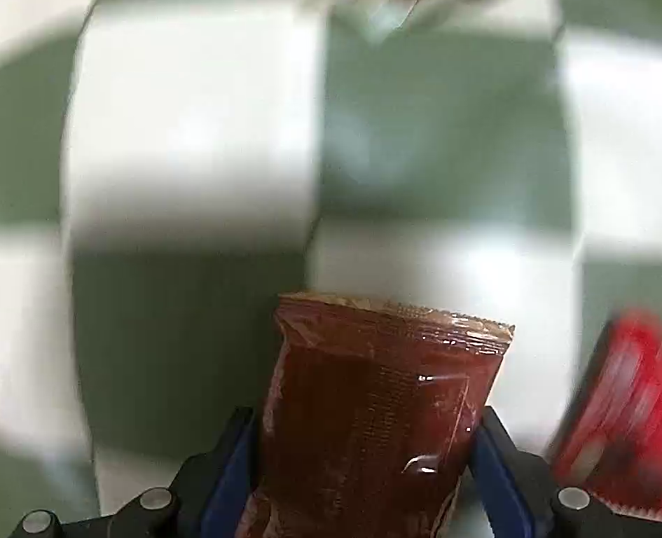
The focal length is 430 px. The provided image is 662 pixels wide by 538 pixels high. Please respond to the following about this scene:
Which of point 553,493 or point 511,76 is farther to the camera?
point 511,76

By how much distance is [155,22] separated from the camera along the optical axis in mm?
109

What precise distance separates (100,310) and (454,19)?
134mm

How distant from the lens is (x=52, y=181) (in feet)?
0.369

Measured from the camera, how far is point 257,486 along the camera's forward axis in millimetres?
95

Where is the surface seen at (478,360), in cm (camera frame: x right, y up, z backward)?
(3.4, -2.1, -9.2)

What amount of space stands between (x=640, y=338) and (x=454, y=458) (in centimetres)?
6.6

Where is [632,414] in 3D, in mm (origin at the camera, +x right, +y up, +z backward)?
(88, -42, -96)

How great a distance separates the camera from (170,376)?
0.112m

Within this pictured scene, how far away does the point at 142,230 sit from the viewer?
4.39 inches

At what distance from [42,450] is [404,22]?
7.14 inches

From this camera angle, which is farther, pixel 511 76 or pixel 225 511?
pixel 511 76

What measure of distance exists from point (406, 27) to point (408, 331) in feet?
0.277

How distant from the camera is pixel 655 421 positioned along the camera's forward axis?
9.5cm

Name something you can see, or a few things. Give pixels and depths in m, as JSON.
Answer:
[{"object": "checked tablecloth", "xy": [190, 162], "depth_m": 0.110}, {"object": "dark red sachet", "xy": [369, 457], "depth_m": 0.091}, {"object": "small red packet", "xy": [635, 422], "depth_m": 0.096}]

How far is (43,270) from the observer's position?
11.2 cm

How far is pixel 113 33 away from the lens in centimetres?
11.0
